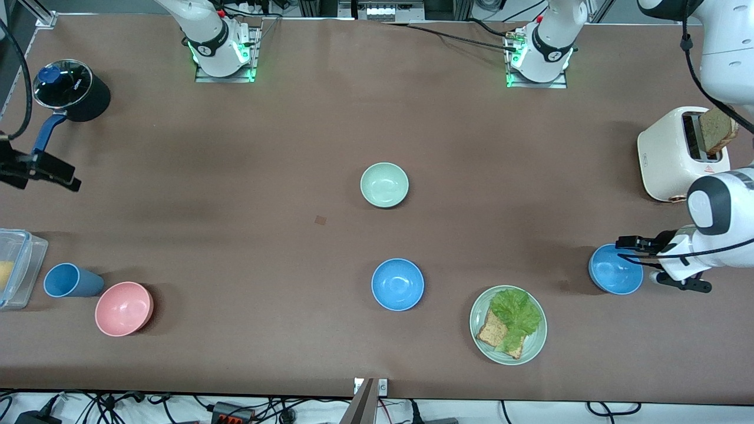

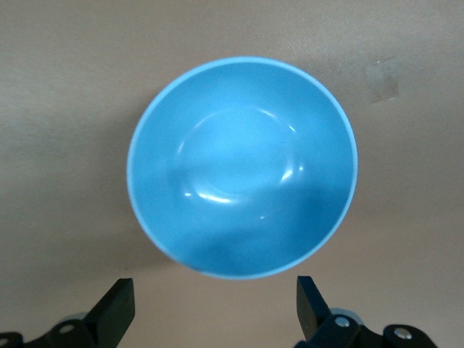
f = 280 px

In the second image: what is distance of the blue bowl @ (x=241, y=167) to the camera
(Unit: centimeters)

~20.3 cm

